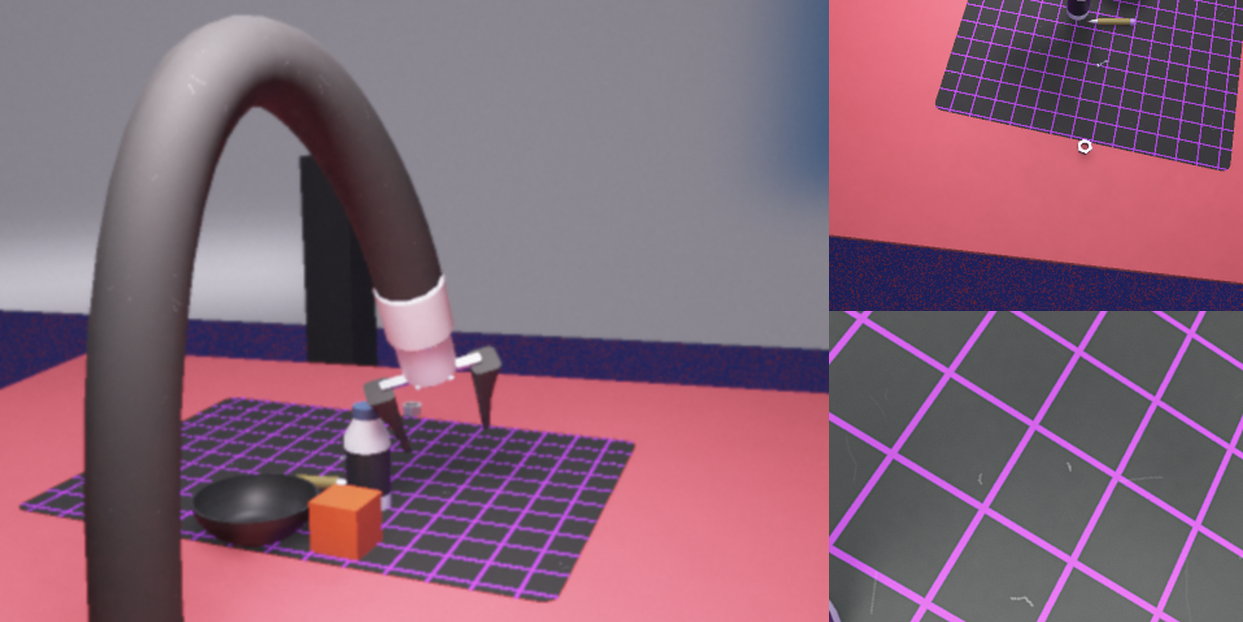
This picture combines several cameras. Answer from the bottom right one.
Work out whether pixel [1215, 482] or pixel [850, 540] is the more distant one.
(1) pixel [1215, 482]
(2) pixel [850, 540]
1
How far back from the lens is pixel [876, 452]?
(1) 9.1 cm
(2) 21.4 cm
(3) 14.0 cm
2
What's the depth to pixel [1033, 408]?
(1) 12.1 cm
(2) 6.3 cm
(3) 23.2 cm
3
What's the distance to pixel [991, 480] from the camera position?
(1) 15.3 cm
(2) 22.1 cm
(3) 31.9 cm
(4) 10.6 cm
2
